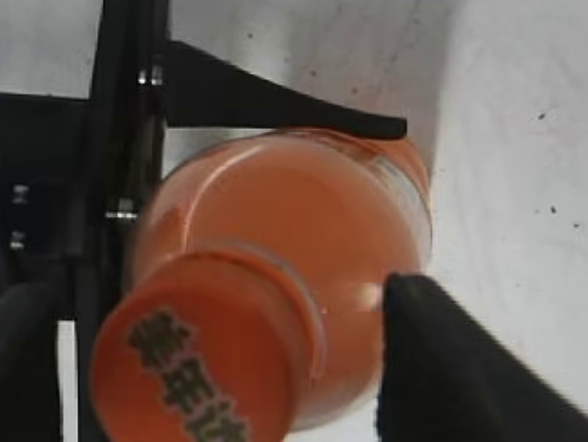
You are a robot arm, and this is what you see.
What's the length of the vector from the cap at (205, 386) to the spot at pixel (236, 223)?
=> 0.042m.
Relative to the cap at (205, 386), how far back does the spot at pixel (256, 122) sit?
=> 0.126m.
Let me know whether the spot at pixel (113, 180) is farther from the camera than 0.5m.
=> No.
Measured from the camera, is the spot at pixel (236, 223) farther than the spot at pixel (216, 361)?
=> Yes.
